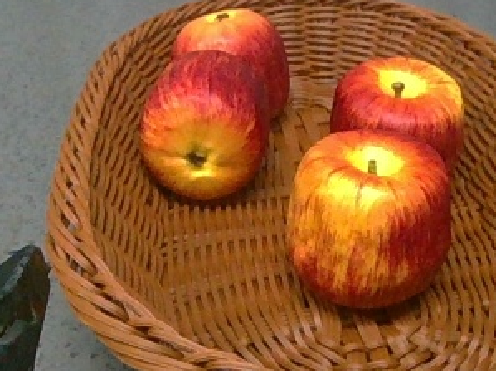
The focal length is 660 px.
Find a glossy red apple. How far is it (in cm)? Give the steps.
Location: (239, 32)
Opposite edges: (195, 19), (288, 79)
Size in the image = sqrt((288 - 195)**2 + (79 - 19)**2) = 111 px
True size ~ 6.4 cm
Distance from the camera = focal length * true size / size in the image = 660 * 6.4 / 111 = 38.1 cm
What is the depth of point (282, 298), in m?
0.283
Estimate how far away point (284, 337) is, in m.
0.263
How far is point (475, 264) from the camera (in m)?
0.300
